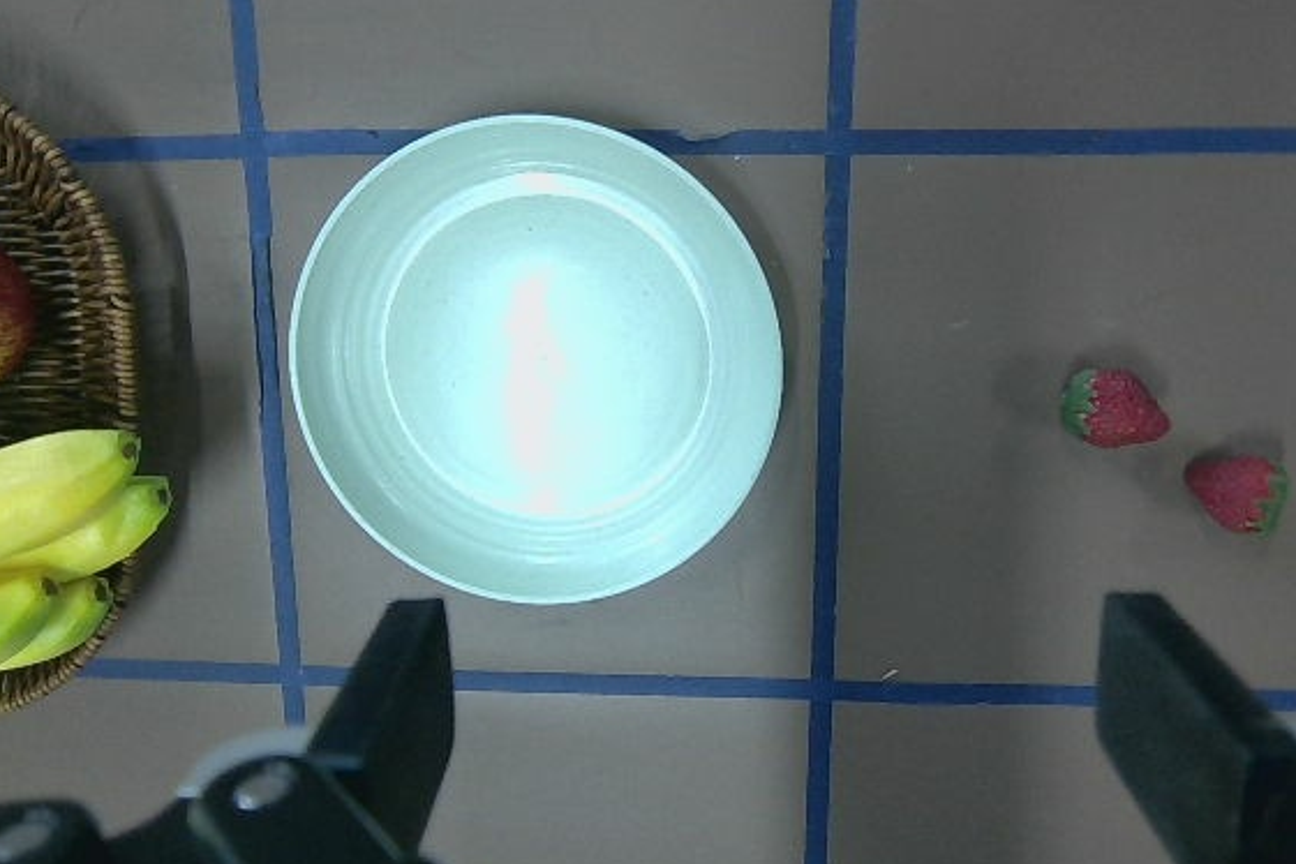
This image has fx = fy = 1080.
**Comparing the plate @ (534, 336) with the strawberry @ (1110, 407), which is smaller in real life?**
strawberry

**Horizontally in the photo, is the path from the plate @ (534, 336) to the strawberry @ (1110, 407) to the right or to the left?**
right

